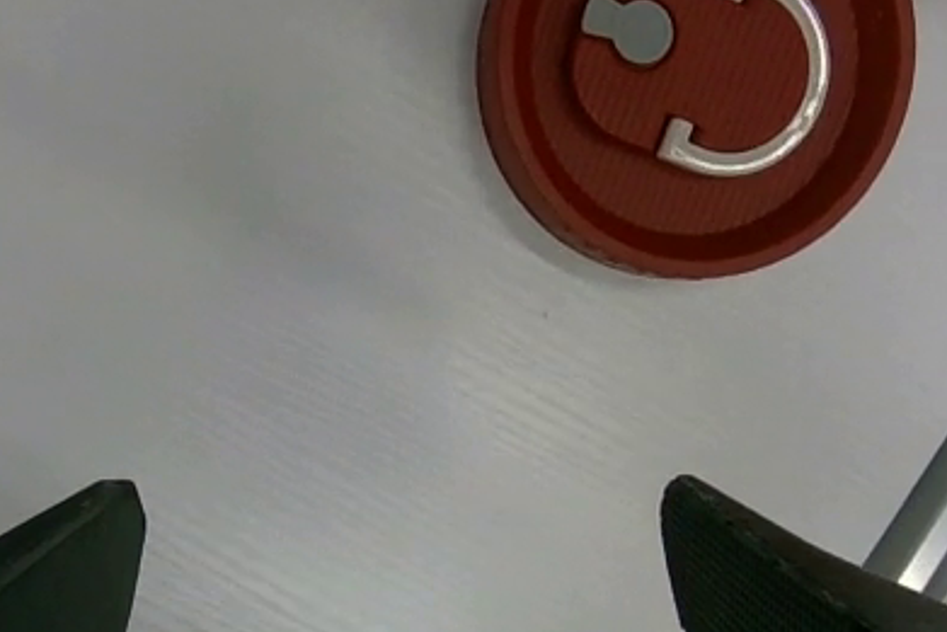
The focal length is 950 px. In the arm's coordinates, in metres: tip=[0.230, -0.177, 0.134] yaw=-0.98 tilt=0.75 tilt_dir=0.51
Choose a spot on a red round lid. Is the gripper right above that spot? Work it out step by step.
Red round lid: pixel (696, 44)
Going straight down, the gripper lands at: (366, 394)
Gap right in the picture: about 0.087 m
Gap up in the picture: about 0.094 m
Picture right, in the arm's axes = (cos(yaw), sin(yaw)) = (cos(-0.98), sin(-0.98)) = (0.557, -0.830)
Picture up, in the arm's axes = (-sin(yaw), cos(yaw)) = (0.830, 0.557)
Move = gap right * picture right + gap up * picture up = 0.087 * (0.557, -0.830) + 0.094 * (0.830, 0.557) = (0.126, -0.020) m
Target = tip + move = (0.230, -0.177) + (0.126, -0.020) = (0.356, -0.197) m
Distance to move = sqrt(0.126^2 + (-0.020)^2) = 0.128 m
Lined up (within 0.02 m)? 0.128 >= 0.02, so no
